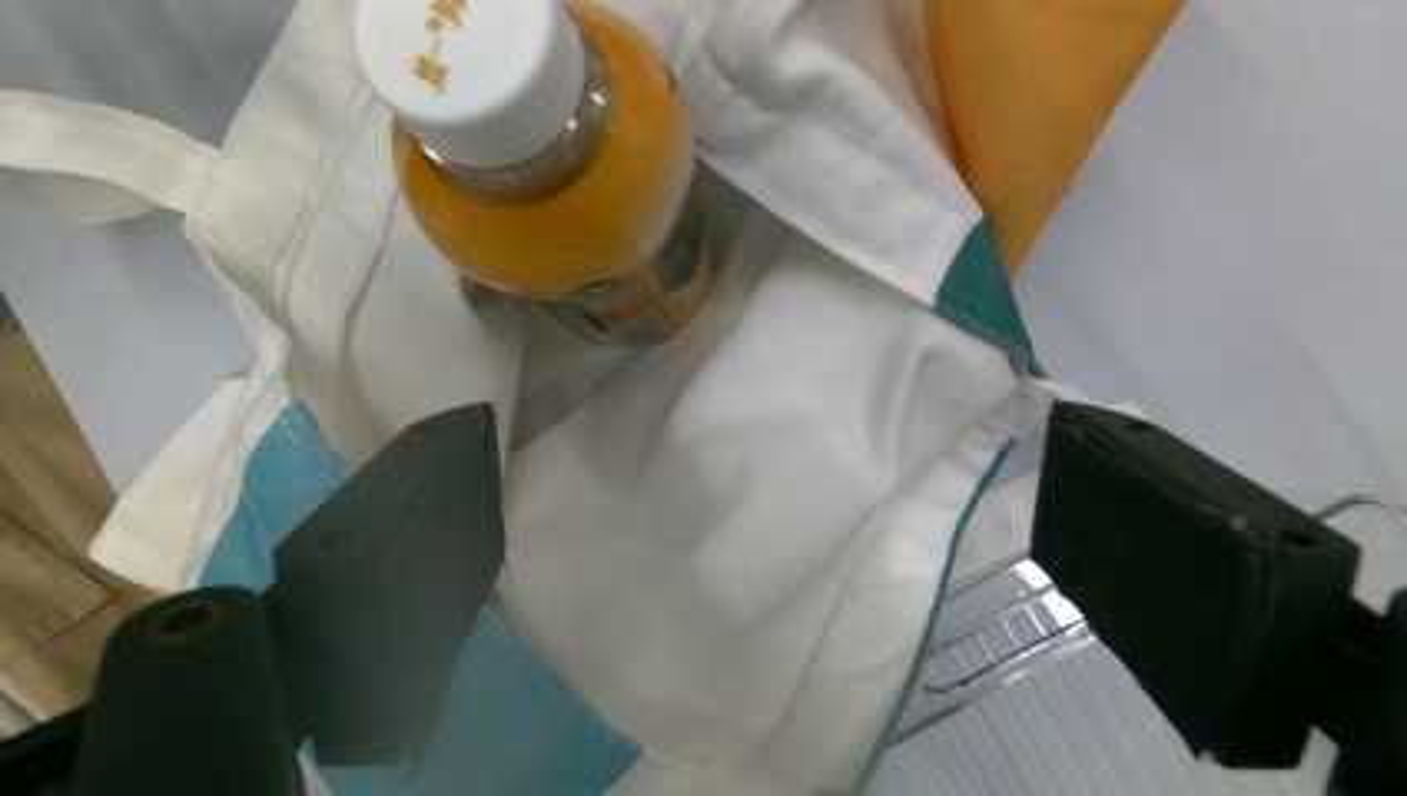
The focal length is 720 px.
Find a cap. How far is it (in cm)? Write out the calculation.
Pixel: (472, 61)
Edge pixels: (373, 84), (582, 84)
Size in the image = 582 - 373 = 209 px
True size ≈ 2.9 cm
Distance from the camera = focal length * true size / size in the image = 720 * 2.9 / 209 = 10.0 cm
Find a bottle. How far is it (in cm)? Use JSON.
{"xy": [525, 87], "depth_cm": 9.9}
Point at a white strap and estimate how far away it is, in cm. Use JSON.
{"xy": [101, 164], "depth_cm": 18.8}
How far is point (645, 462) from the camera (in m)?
0.208
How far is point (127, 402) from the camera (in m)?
0.273
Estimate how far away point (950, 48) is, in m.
0.177
